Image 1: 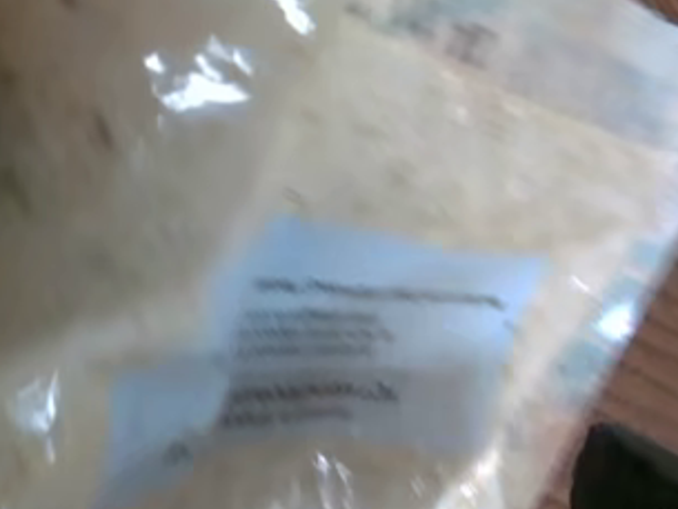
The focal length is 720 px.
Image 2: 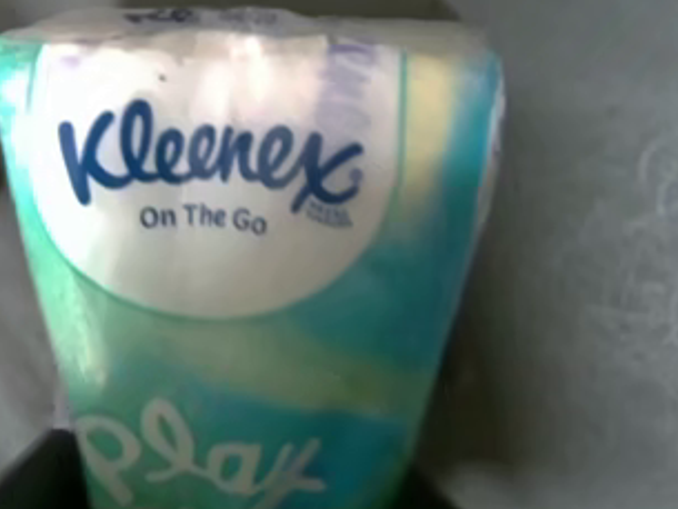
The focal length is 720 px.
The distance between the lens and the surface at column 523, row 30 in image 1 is 180 millimeters.
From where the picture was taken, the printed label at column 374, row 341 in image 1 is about 176 millimeters away.
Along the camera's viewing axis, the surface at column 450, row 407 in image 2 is 107 millimeters out.
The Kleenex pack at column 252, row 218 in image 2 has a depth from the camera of 63 millimeters.
